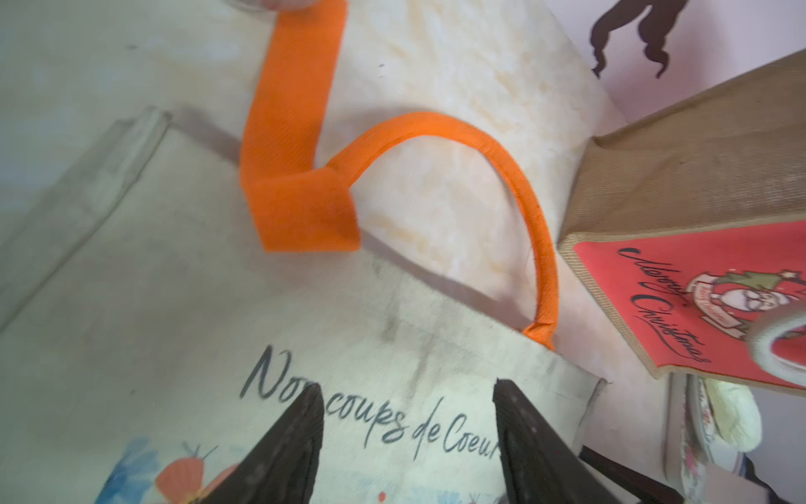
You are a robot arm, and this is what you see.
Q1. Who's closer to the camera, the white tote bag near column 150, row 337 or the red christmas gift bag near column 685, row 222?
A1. The white tote bag.

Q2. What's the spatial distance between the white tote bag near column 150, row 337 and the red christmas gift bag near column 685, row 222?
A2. 13.2 inches.

